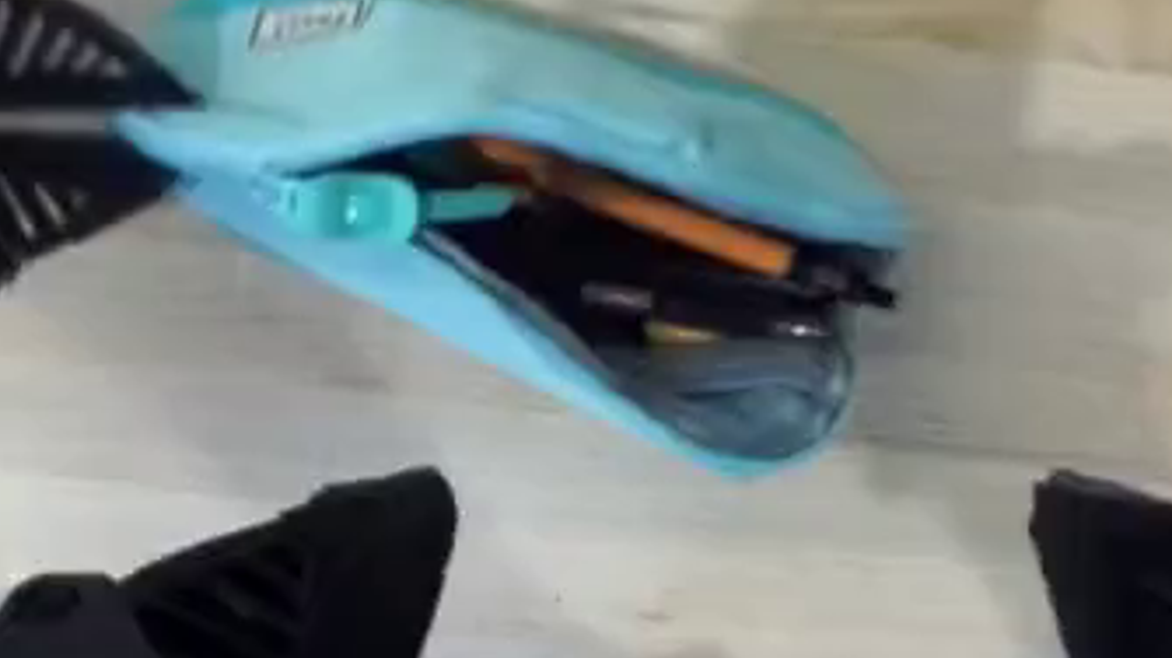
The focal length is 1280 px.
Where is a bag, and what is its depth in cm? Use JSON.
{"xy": [421, 134], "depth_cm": 31.3}
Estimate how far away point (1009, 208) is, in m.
0.418
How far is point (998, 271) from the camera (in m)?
0.425
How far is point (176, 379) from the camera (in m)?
0.443
